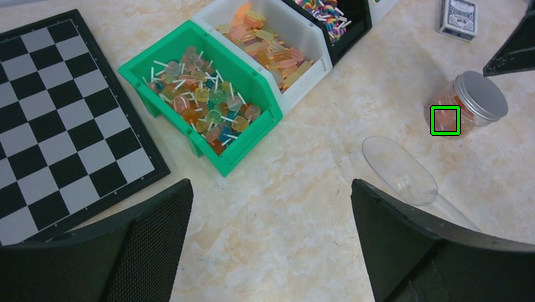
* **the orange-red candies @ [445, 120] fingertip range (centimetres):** 38.2
